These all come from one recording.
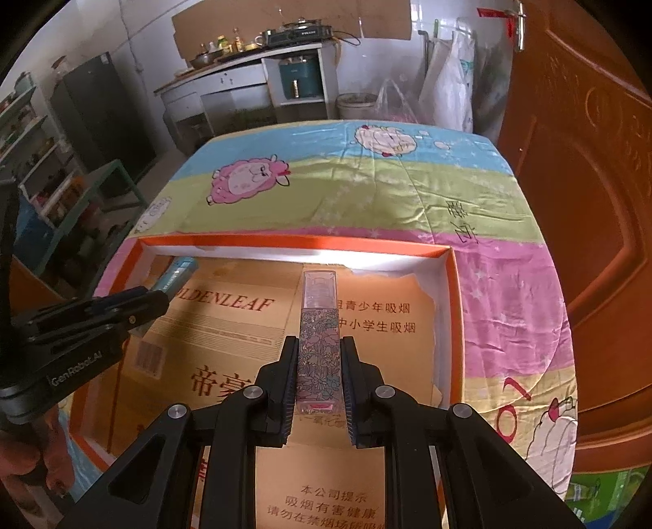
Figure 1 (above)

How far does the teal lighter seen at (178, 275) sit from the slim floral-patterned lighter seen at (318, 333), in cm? 13.7 cm
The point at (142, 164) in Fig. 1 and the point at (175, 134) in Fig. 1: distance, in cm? 75.1 cm
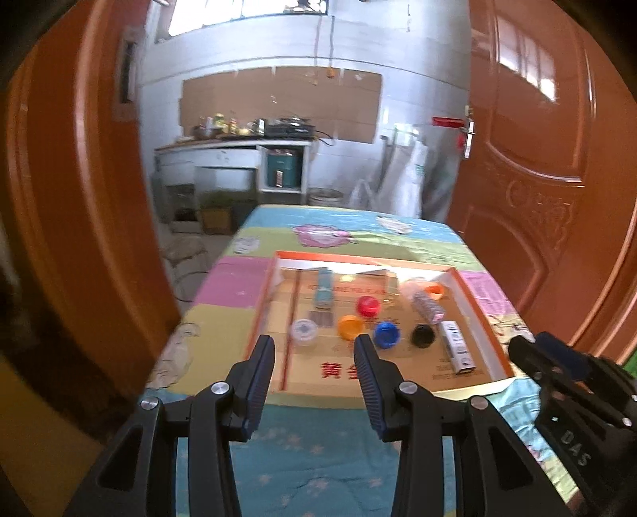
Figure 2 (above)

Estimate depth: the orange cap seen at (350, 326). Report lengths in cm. 27.7 cm
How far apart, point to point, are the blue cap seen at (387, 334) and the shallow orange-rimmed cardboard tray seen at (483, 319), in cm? 15.0 cm
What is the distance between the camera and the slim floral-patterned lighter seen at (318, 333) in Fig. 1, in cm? 11.7 cm
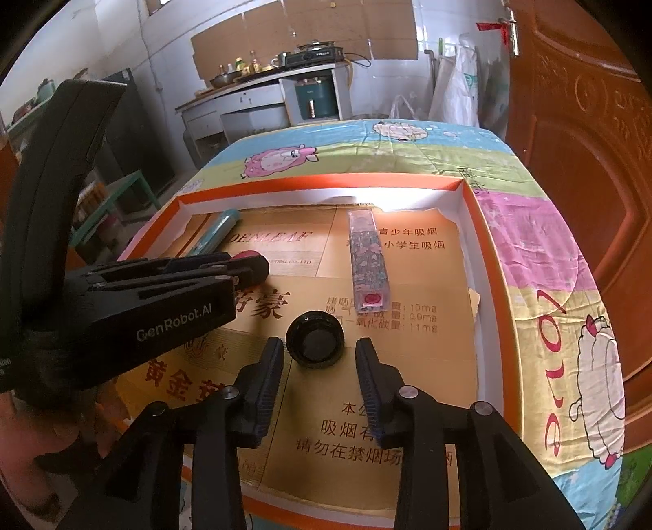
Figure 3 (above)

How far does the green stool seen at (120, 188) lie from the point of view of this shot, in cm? 101.0 cm
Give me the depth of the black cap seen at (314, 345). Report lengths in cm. 12.8 cm
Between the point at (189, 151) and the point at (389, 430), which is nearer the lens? the point at (389, 430)
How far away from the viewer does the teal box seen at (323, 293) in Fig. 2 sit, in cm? 31.7 cm
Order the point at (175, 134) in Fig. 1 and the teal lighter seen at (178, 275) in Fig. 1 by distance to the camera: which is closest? the teal lighter seen at (178, 275) in Fig. 1
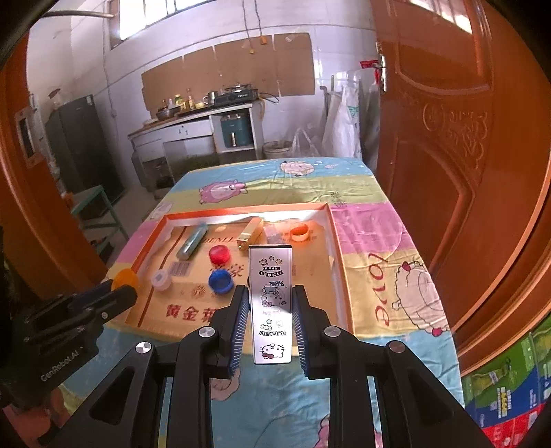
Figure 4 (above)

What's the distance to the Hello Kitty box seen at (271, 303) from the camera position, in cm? 11.8 cm
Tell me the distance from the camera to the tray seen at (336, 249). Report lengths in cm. 26.8 cm
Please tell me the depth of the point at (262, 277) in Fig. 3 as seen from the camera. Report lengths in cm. 16.3 cm
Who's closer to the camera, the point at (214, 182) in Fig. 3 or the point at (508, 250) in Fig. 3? the point at (508, 250) in Fig. 3
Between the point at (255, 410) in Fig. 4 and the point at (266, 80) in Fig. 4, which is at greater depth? the point at (266, 80) in Fig. 4
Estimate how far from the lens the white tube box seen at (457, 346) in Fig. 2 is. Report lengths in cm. 25.5 cm
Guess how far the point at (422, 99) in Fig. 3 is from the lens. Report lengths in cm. 136.6 cm
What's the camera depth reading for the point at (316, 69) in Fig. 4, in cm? 147.5 cm
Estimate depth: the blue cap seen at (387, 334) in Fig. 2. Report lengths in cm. 26.6 cm
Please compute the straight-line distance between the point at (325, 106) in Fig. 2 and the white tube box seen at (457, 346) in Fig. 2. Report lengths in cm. 205.1 cm
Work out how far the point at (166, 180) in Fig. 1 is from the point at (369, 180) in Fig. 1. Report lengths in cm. 208.4 cm
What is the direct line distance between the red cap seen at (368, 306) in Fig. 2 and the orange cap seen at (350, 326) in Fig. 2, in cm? 4.2 cm
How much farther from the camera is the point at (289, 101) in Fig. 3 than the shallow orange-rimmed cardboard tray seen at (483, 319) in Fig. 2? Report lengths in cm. 99.6 cm
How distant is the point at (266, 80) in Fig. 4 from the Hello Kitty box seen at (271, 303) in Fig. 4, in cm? 208.3 cm
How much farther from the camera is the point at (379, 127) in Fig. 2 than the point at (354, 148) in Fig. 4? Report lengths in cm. 49.3 cm
